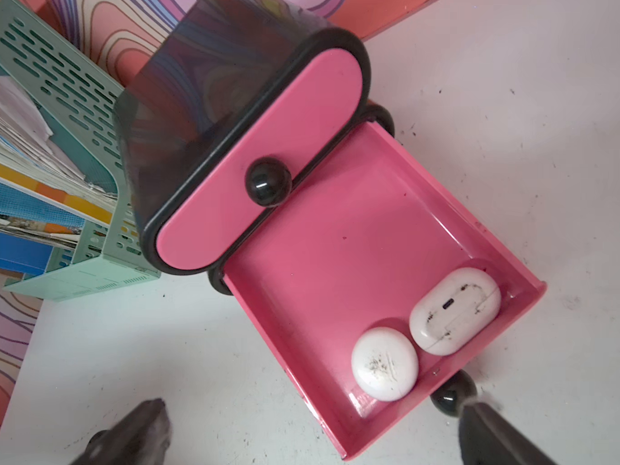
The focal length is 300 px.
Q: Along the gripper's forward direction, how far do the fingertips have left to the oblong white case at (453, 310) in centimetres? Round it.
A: 11
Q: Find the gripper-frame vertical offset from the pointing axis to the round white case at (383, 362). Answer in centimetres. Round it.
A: down by 8
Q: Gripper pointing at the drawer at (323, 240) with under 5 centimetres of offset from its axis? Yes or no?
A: Yes
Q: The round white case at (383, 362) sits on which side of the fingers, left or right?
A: right
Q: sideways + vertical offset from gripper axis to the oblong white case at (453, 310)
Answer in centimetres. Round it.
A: right by 9; down by 4
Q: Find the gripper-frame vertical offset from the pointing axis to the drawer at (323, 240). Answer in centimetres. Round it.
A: down by 3
